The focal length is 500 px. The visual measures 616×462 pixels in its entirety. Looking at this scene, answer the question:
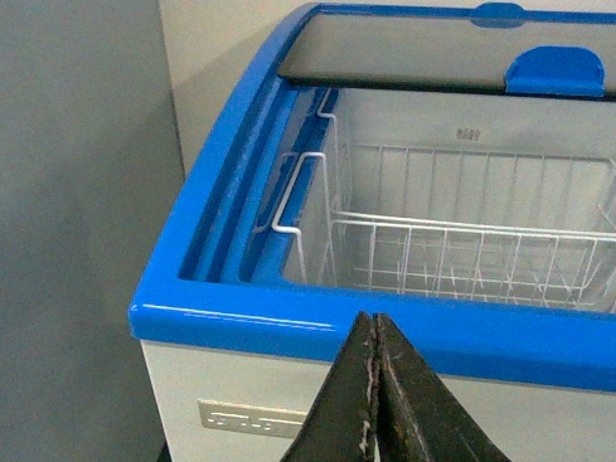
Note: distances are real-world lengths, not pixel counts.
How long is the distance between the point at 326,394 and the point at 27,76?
0.56m

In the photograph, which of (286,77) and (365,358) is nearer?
(365,358)

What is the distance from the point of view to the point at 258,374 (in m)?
0.27

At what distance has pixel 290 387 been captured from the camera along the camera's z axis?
10.65 inches

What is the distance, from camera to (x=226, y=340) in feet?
0.84

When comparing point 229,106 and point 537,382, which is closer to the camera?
point 537,382

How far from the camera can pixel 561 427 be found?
25.6 centimetres

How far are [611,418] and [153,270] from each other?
24.9 cm

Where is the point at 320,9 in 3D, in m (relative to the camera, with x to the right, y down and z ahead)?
(0.018, -0.307, 0.690)

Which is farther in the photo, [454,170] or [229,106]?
[454,170]

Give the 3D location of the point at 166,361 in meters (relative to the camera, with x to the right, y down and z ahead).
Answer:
(-0.076, 0.071, 0.276)

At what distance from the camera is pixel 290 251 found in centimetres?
35.3

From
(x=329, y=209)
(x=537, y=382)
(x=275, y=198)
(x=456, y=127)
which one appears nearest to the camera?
(x=537, y=382)

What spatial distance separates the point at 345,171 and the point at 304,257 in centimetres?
31.0

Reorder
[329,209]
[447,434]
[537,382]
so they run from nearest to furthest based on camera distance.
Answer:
1. [447,434]
2. [537,382]
3. [329,209]

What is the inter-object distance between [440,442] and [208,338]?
205 mm

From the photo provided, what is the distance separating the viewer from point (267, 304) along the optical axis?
10.07 inches

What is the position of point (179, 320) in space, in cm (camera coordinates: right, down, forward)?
(-6.4, 4.5, 25.5)

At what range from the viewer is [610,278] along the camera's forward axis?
25.37 inches

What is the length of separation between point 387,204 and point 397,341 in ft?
2.37

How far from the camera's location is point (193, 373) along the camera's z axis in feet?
0.91

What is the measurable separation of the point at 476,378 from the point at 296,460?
20.4cm

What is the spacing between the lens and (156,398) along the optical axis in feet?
0.97
